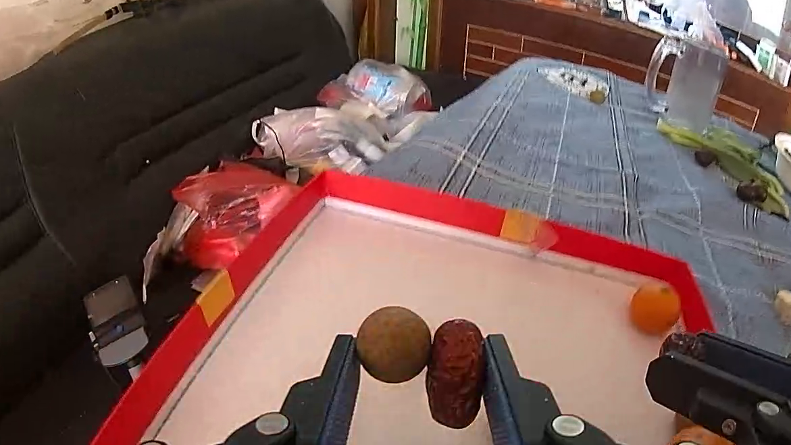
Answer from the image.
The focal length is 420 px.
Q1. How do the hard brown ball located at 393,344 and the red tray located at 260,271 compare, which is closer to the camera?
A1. the hard brown ball

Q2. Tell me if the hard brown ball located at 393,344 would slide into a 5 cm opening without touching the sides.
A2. yes

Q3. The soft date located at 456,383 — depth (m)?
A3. 0.104 m

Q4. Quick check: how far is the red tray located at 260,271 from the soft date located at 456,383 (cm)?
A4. 15.0 cm

